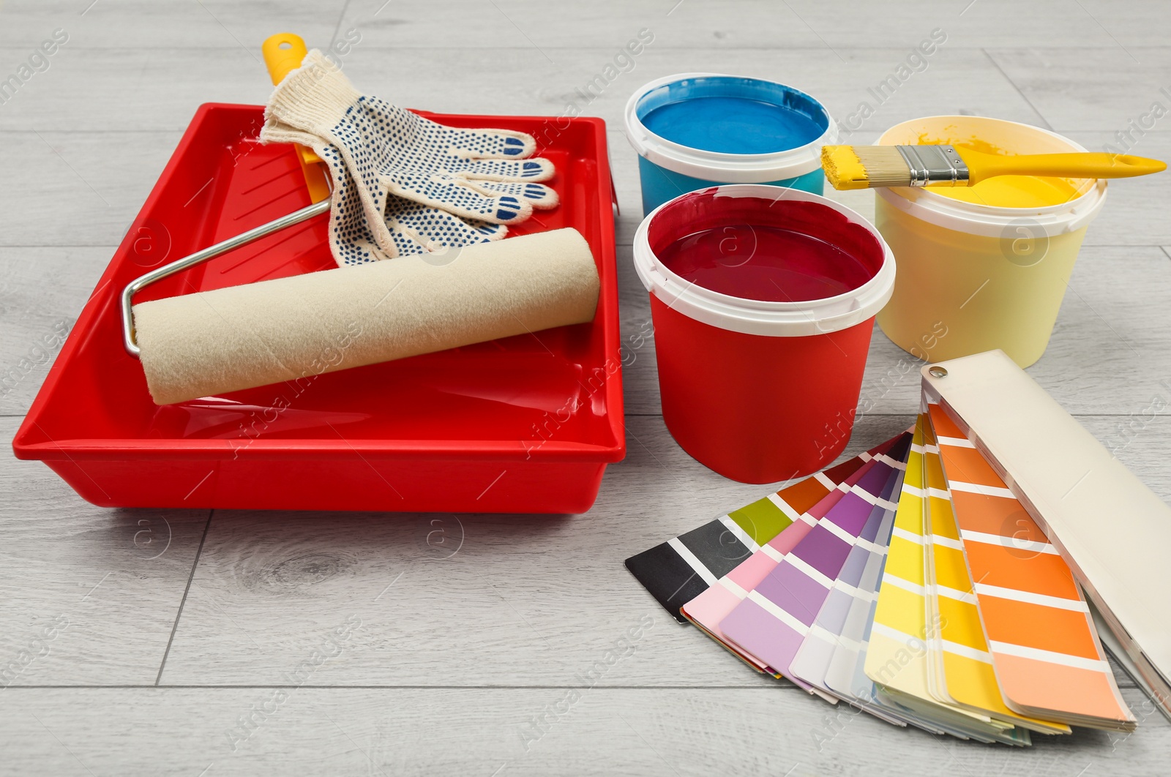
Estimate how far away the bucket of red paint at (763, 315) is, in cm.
66.2
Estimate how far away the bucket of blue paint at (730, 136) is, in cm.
83.6
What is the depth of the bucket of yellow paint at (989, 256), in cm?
74.8
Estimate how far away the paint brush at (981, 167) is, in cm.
69.3
